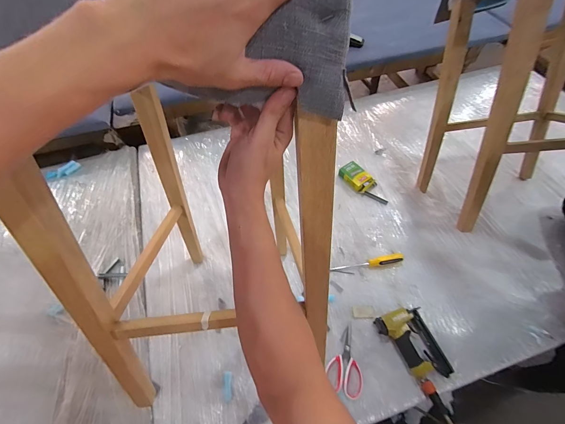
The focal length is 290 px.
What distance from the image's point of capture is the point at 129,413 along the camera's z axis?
72.0 centimetres

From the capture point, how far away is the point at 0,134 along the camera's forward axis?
173 mm

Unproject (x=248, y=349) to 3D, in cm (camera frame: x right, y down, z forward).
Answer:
(-4.0, 16.1, 33.5)

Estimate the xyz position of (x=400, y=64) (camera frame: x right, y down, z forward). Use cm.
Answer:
(62.5, -77.4, 151.5)

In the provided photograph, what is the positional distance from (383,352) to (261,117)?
2.465 ft

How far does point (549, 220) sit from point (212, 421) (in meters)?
1.246

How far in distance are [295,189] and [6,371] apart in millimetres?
998

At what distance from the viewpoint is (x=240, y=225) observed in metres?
0.319

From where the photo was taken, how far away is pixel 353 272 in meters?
0.915

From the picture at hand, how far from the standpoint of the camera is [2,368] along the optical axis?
78.7cm

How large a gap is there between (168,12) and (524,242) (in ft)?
3.910

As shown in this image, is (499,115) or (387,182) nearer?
(499,115)

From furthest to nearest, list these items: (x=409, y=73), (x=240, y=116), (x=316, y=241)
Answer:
(x=409, y=73) → (x=316, y=241) → (x=240, y=116)

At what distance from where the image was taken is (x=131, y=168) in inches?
46.24

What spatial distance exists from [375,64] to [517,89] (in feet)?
2.815

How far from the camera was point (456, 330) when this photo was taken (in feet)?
2.661

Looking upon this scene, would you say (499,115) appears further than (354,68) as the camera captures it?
No

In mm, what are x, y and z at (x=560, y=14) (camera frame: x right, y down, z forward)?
(927, -659, 952)

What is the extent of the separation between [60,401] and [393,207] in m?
1.135

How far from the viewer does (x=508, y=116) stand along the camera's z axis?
0.694 m

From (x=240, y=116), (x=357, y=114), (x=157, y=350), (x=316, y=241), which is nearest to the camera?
(x=240, y=116)

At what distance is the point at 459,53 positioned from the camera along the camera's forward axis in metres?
0.878

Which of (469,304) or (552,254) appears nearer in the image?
(469,304)
